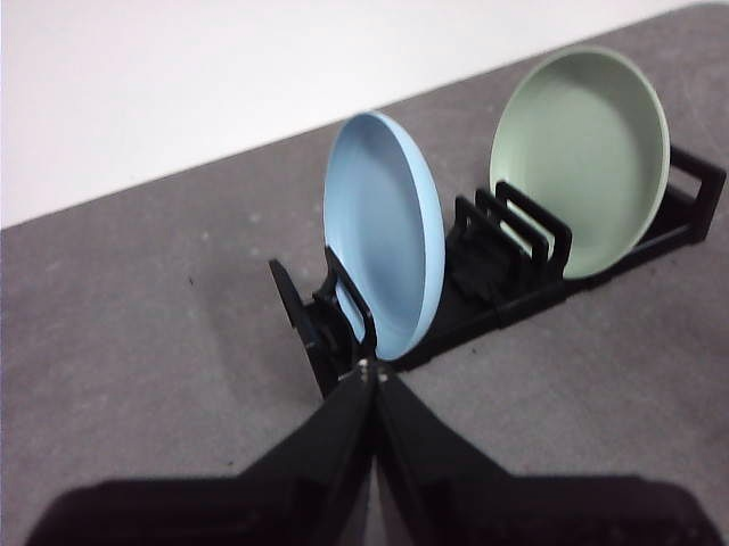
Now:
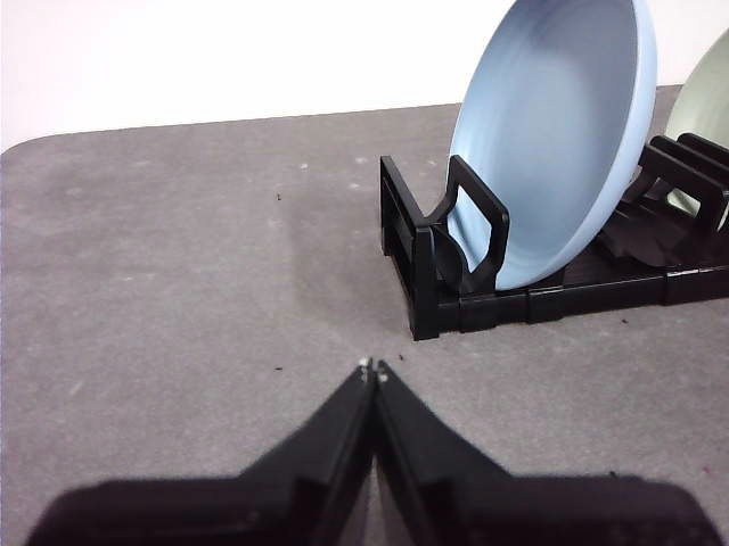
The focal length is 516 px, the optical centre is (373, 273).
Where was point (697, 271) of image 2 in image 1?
[518, 300]
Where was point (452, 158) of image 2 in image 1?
[327, 249]
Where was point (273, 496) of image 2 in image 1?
on the gripper
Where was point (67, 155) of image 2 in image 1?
out of view
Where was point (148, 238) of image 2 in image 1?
[89, 356]
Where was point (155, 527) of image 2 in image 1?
on the gripper
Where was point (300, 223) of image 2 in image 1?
[216, 307]
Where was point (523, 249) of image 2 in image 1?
[395, 316]
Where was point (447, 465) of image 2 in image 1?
on the gripper
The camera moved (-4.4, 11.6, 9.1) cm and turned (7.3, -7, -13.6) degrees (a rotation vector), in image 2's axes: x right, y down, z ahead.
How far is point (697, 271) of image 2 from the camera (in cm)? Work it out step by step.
Same point in image 1: (518, 300)
Lens distortion: small
Without the rotation = (518, 300) rotated by (-7.3, 7, 13.6) degrees = (573, 412)
Disparity in y = 412 - 271 = 141 px
Pixels from centre = 412 - 273 = 139 px
Depth = (focal length · move down - pixels from centre · move ahead) / disparity = (516 · 11.6 - 139 · 9.1) / 141 = (5985.6 - 1264.9) / 141 = 4720.7 / 141 = 33.5 cm
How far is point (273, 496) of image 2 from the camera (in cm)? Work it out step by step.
Same point in image 1: it moves with the camera, so can't triangulate
Estimated depth ≈ 5.4 cm
